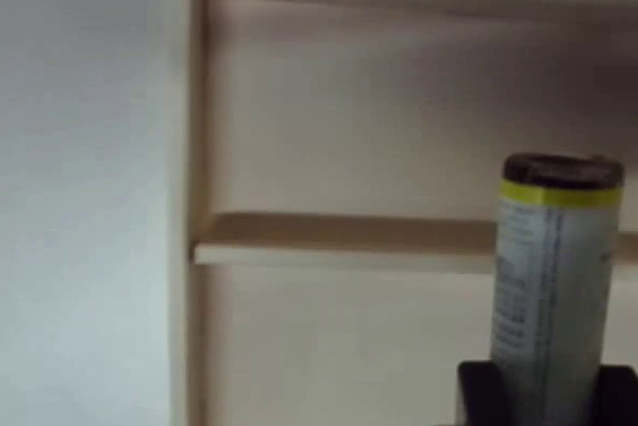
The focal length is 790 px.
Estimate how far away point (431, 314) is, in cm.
29.6
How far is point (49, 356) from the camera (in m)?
0.289
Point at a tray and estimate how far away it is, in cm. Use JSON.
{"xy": [181, 261], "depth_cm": 25.9}
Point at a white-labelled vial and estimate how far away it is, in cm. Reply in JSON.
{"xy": [552, 304], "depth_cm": 16.0}
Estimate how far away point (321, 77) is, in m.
0.268
